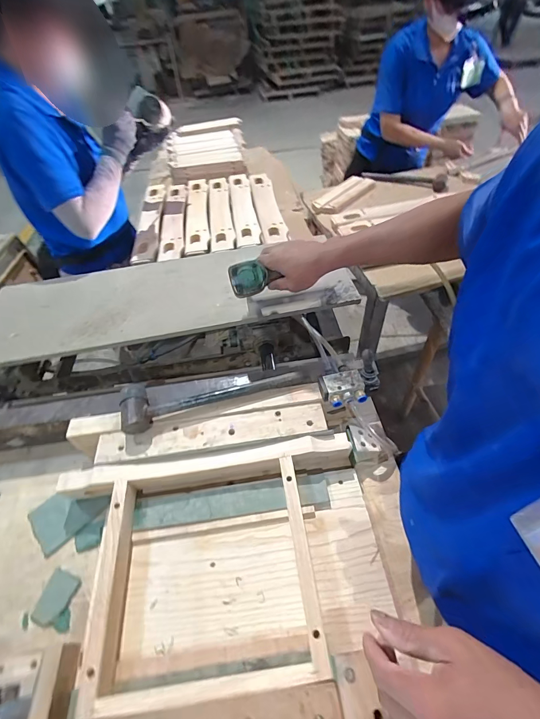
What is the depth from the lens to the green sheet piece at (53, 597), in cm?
51.0
